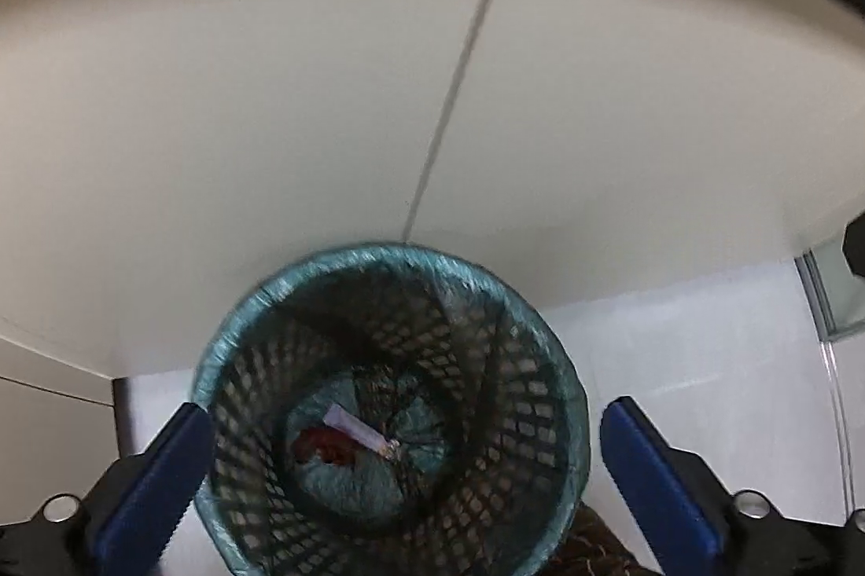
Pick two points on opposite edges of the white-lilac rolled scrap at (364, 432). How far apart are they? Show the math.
Real size ≈ 9.6 cm
Edges: (326, 411), (399, 453)
Size in the image = √((399 - 326)² + (453 - 411)²) = 84 px
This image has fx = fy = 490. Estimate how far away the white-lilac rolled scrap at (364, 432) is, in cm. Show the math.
Distance from the camera = focal length · real size / size in the image = 490 · 9.6 / 84 = 56.0 cm
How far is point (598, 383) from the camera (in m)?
0.875
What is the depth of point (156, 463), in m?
0.081
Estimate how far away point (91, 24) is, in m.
0.127
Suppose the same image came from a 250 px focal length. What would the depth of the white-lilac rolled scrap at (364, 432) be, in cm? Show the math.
Distance from the camera = focal length · real size / size in the image = 250 · 9.6 / 84 = 28.6 cm
